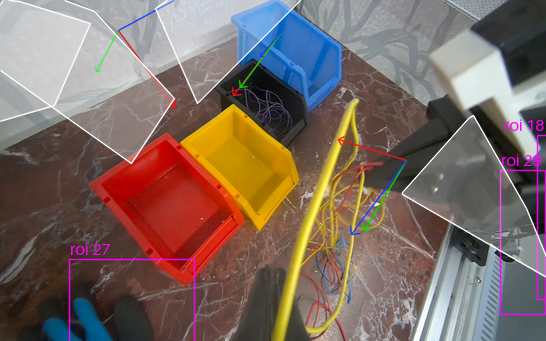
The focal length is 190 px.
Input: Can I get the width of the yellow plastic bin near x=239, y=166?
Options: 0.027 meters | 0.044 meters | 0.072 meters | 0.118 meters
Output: 0.118 meters
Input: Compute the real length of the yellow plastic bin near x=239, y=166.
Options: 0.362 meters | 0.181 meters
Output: 0.181 meters
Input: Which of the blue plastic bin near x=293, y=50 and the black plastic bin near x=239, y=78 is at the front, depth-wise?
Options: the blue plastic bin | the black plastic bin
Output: the black plastic bin
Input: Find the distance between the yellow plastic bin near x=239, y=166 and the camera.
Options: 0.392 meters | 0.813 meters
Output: 0.392 meters
